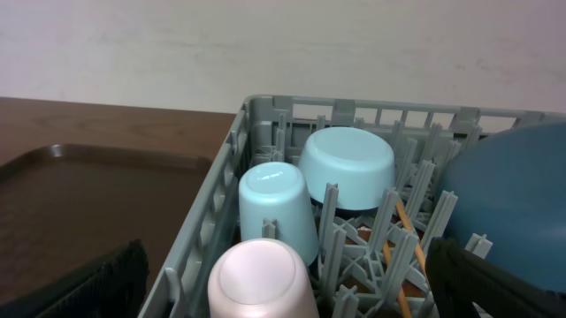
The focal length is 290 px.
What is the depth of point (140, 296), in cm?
9.2
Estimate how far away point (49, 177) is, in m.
0.40
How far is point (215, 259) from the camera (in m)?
0.24
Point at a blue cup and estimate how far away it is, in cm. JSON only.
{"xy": [274, 191], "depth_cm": 22.6}
